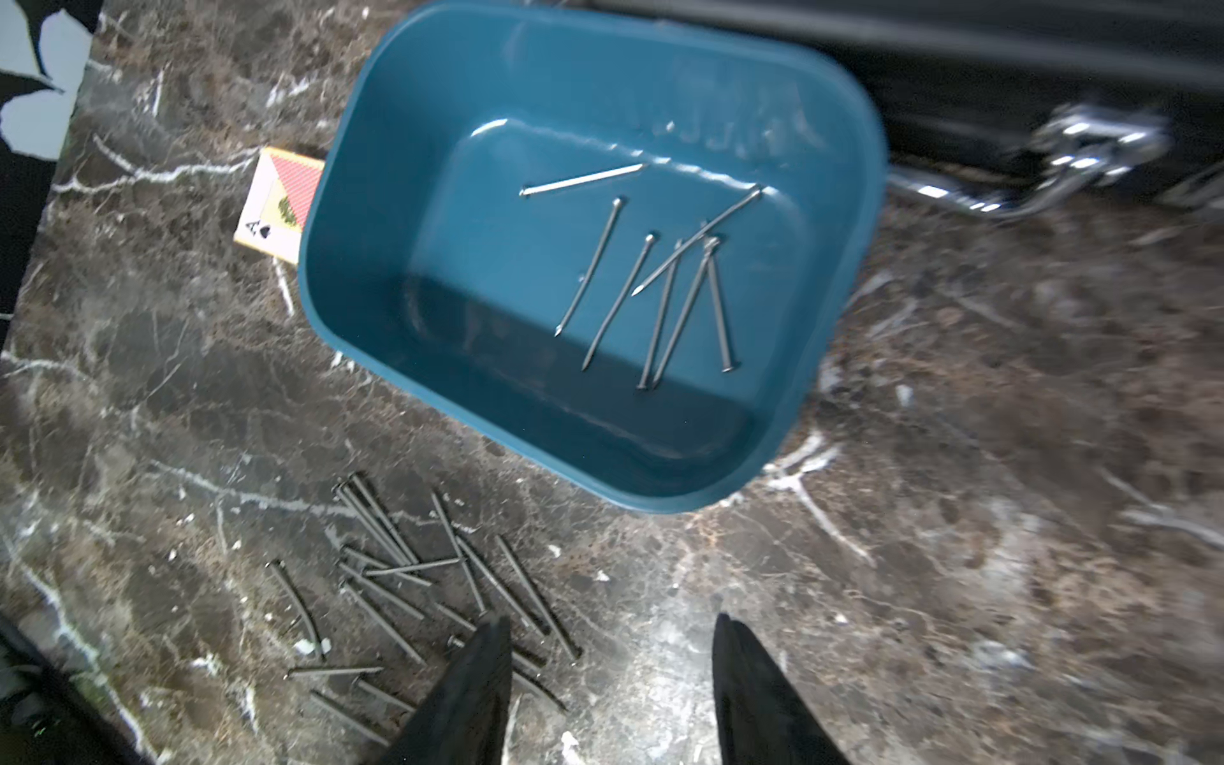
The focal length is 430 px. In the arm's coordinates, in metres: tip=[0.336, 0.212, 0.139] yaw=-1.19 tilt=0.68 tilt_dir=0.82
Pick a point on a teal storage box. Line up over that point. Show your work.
Teal storage box: pixel (345, 198)
Going straight down, the gripper lands at: (690, 540)
Error right in the picture: about -0.171 m
Error up in the picture: about 0.163 m
Picture right, in the arm's axes = (cos(yaw), sin(yaw)) = (cos(-1.19), sin(-1.19)) = (0.372, -0.928)
Picture up, in the arm's axes = (-sin(yaw), cos(yaw)) = (0.928, 0.372)
Move = error right * picture right + error up * picture up = -0.171 * (0.372, -0.928) + 0.163 * (0.928, 0.372) = (0.088, 0.219) m
Goal = tip + move = (0.336, 0.212) + (0.088, 0.219) = (0.424, 0.431) m
Distance to move = sqrt(0.088^2 + 0.219^2) = 0.236 m
Lined up to begin with (within 0.02 m)? 0.236 >= 0.02, so no
